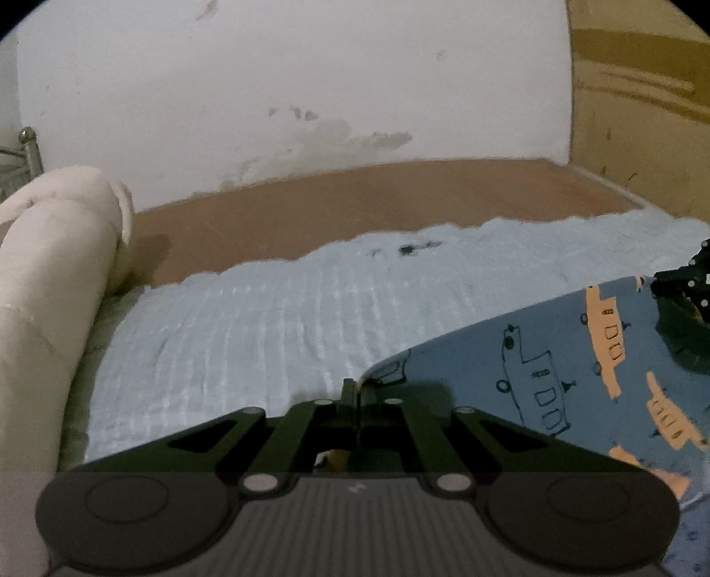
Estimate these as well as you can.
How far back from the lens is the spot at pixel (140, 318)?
13.9 inches.
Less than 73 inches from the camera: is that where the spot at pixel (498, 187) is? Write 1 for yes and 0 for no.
1
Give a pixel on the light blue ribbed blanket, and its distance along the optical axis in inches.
(266, 320), 12.8 inches
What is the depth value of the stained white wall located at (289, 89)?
36.4 inches.
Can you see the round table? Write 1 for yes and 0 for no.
0
